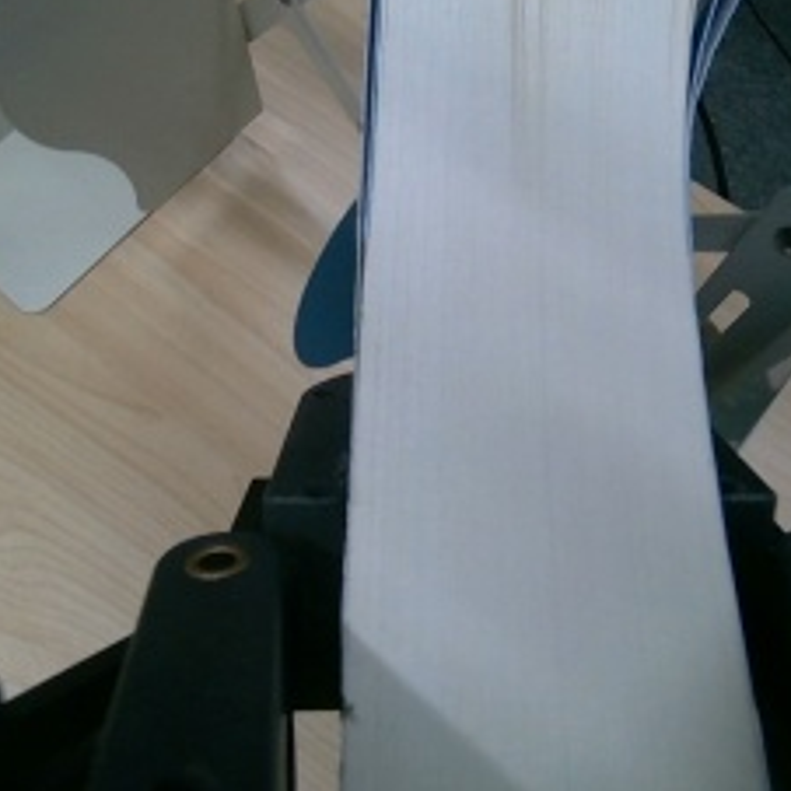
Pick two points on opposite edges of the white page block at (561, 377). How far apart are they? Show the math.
True span ≈ 3.5 cm
Opposite edges: (355, 377), (701, 377)
Span in pixels = 701 - 355 = 346 px
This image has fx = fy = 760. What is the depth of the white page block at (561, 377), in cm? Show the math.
Distance = focal length * true span / span in pixels = 760 * 3.5 / 346 = 7.7 cm
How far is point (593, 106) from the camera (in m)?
0.084
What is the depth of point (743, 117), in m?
1.165
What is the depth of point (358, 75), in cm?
38.8
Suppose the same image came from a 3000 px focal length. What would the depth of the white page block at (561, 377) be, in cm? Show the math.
Distance = focal length * true span / span in pixels = 3000 * 3.5 / 346 = 30.3 cm
